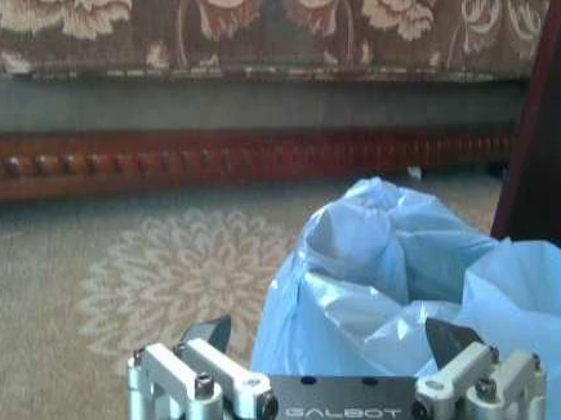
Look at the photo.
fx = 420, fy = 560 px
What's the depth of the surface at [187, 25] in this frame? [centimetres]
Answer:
67.8 cm
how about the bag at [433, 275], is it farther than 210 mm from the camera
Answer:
yes
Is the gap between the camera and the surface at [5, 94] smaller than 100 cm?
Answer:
yes
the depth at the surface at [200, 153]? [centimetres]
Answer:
83.1 cm
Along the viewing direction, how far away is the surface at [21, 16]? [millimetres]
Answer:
589 mm
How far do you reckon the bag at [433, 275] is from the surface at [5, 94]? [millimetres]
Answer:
669 mm
